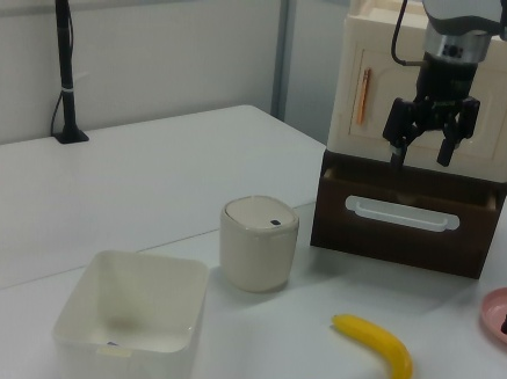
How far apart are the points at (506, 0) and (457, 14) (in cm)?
6.4
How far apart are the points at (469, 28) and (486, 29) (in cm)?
2.9
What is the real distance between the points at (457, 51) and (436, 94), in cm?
6.5
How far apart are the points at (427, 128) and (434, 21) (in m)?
0.207
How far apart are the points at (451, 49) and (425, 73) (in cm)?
5.9
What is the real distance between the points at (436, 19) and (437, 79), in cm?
15.4
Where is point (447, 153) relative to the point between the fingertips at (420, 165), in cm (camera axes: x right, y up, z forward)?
4.2, 1.9, 0.6
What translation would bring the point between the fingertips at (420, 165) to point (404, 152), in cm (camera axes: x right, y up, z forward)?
-3.4, 1.1, -4.5
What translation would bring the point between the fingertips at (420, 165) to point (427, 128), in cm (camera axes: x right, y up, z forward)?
-0.3, 4.4, -6.0
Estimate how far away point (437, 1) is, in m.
0.808
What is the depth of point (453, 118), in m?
1.024
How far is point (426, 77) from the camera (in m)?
0.981
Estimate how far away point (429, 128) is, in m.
1.026
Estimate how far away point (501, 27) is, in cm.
75.6
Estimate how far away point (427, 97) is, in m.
0.993
